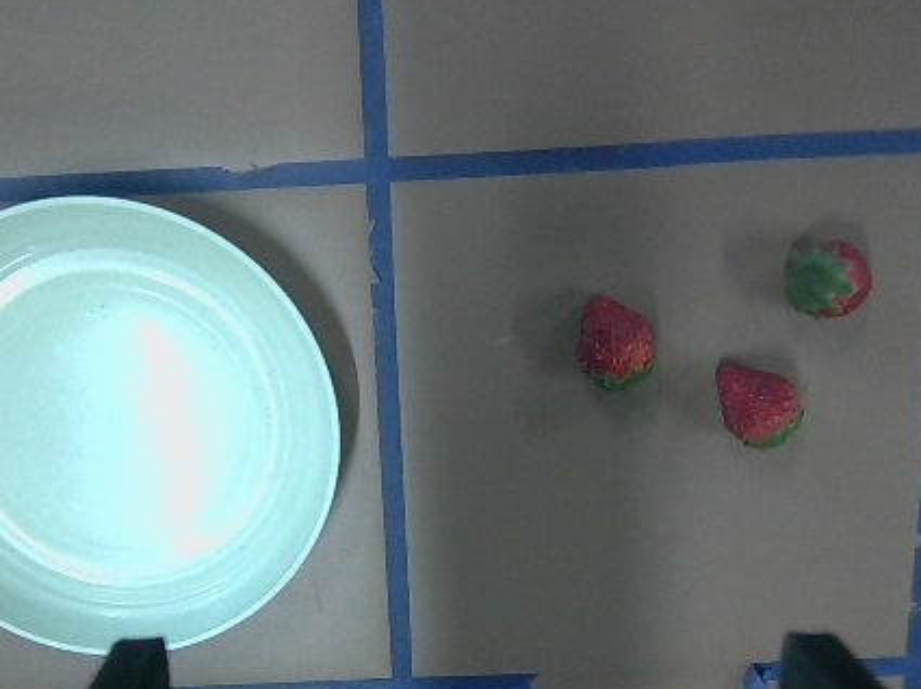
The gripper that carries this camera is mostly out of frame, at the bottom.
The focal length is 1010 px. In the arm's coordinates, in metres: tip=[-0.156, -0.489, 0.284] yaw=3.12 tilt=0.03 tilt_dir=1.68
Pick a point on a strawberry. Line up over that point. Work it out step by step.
Strawberry: pixel (614, 336)
Where the gripper would land: (438, 357)
Offset right in the picture: about 0.070 m
Offset up in the picture: about 0.013 m
Picture right, in the arm's axes = (cos(yaw), sin(yaw)) = (cos(3.12), sin(3.12)) = (-1.000, 0.022)
Picture up, in the arm's axes = (-sin(yaw), cos(yaw)) = (-0.022, -1.000)
Move = offset right * picture right + offset up * picture up = 0.070 * (-1.000, 0.022) + 0.013 * (-0.022, -1.000) = (-0.070, -0.011) m
Target = tip + move = (-0.156, -0.489) + (-0.070, -0.011) = (-0.226, -0.500) m
Length of the move = sqrt((-0.070)^2 + (-0.011)^2) = 0.071 m
Lined up before moving (within 0.02 m)? 0.071 >= 0.02, so no
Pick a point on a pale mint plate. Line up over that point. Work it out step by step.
Pale mint plate: pixel (105, 408)
Where the gripper would land: (438, 357)
Offset right in the picture: about -0.143 m
Offset up in the picture: about -0.018 m
Picture right, in the arm's axes = (cos(yaw), sin(yaw)) = (cos(3.12), sin(3.12)) = (-1.000, 0.022)
Picture up, in the arm's axes = (-sin(yaw), cos(yaw)) = (-0.022, -1.000)
Move = offset right * picture right + offset up * picture up = -0.143 * (-1.000, 0.022) + (-0.018) * (-0.022, -1.000) = (0.143, 0.015) m
Target = tip + move = (-0.156, -0.489) + (0.143, 0.015) = (-0.013, -0.474) m
Length of the move = sqrt(0.143^2 + 0.015^2) = 0.144 m
Lined up before moving (within 0.02 m)? 0.144 >= 0.02, so no
